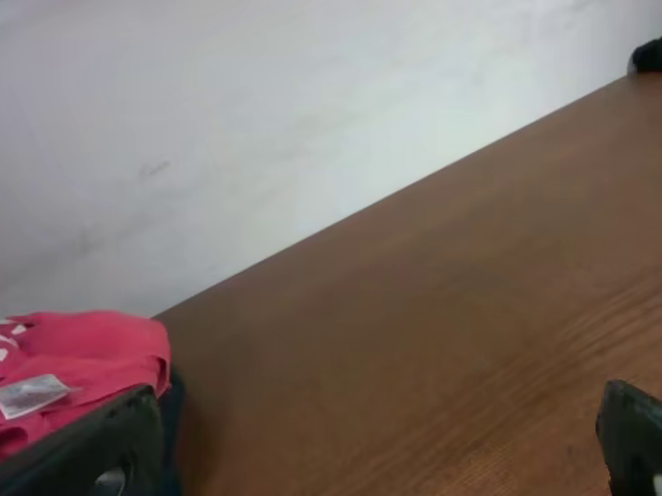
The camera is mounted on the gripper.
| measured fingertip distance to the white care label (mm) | 278 |
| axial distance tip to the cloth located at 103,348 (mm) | 209 |
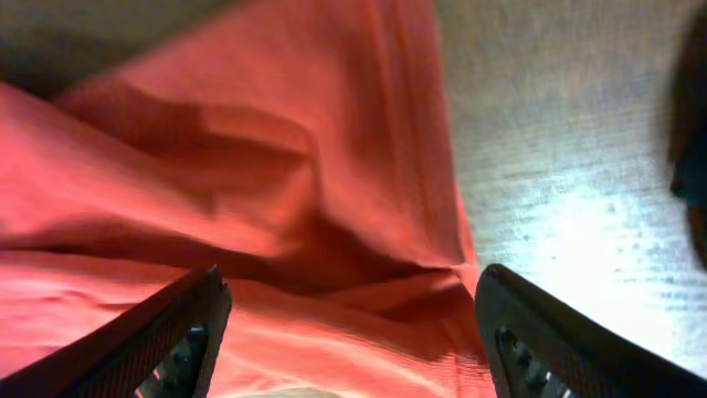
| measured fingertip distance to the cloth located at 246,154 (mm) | 68 |
